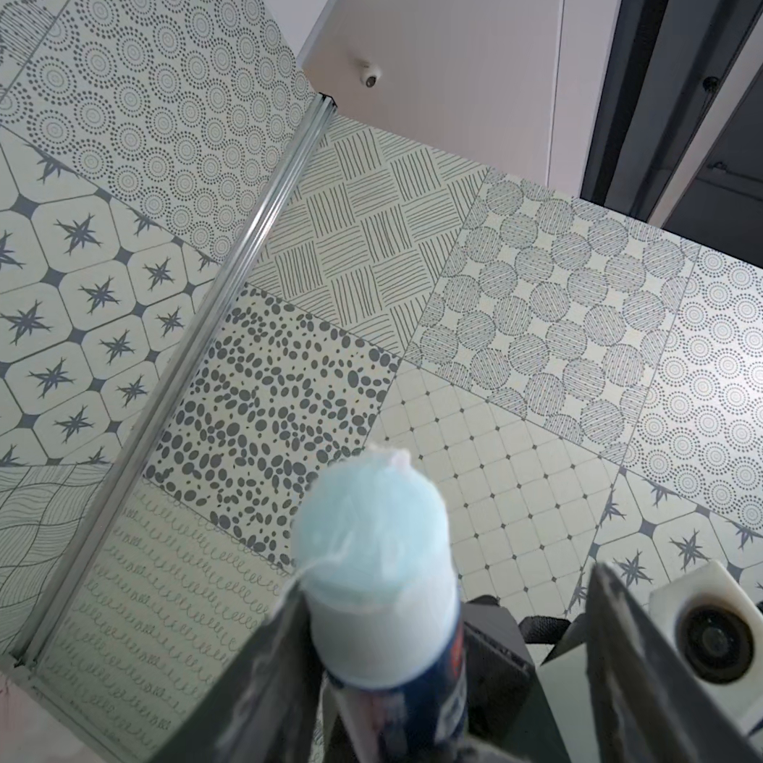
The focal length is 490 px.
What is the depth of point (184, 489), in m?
0.780
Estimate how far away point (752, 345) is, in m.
0.714
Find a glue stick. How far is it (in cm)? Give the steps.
Pixel: (370, 536)
Opposite edges: (311, 621), (457, 588)
Apparent size = sqrt((457 - 311)^2 + (621 - 588)^2) = 150 px
True size ≈ 2.2 cm
Depth = focal length * true size / apparent size = 490 * 2.2 / 150 = 7.2 cm
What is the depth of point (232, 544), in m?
0.746
